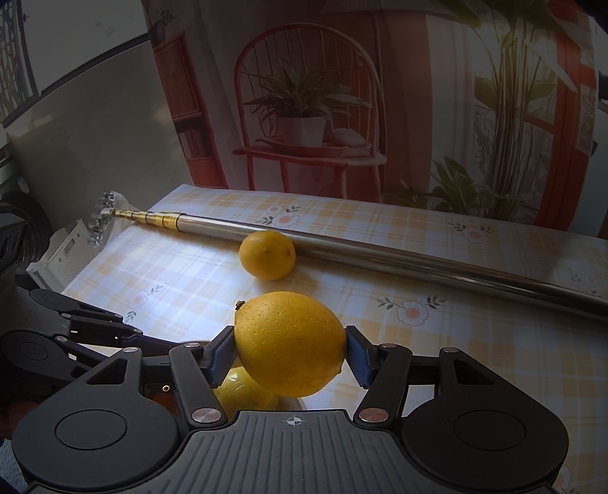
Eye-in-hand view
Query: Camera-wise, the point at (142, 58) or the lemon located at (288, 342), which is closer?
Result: The lemon located at (288, 342)
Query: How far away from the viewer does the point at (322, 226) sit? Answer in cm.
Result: 38.4 cm
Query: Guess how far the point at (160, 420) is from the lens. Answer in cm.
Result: 5.1 cm
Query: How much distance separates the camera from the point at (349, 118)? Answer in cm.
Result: 60.0 cm
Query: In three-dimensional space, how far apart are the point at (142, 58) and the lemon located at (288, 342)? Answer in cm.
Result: 131.6 cm
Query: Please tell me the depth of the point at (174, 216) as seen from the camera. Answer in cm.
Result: 42.7 cm
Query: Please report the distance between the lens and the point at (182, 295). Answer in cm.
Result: 32.5 cm
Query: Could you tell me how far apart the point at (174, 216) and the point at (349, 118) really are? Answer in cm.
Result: 45.6 cm
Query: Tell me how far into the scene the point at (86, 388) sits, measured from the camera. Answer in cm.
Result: 5.5 cm
